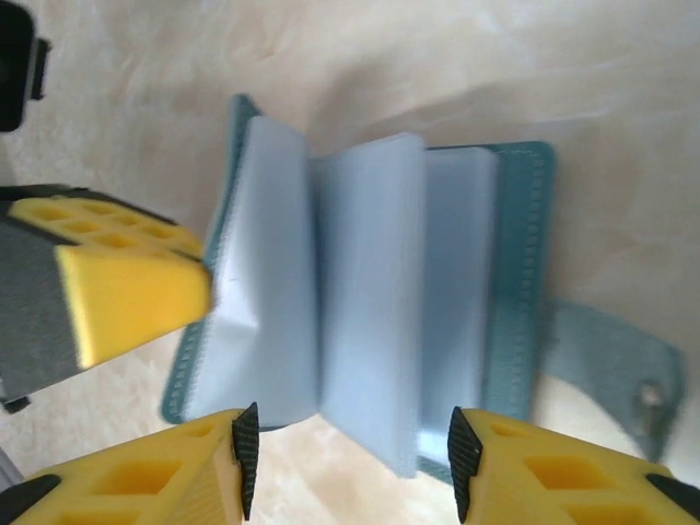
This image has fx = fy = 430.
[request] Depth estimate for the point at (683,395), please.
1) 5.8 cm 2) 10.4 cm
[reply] 2
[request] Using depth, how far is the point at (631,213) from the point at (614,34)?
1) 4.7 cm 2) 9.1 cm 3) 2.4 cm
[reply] 1
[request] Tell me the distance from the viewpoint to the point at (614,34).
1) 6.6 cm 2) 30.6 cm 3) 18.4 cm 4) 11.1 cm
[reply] 4
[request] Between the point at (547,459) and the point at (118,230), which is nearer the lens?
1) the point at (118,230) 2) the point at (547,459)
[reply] 2
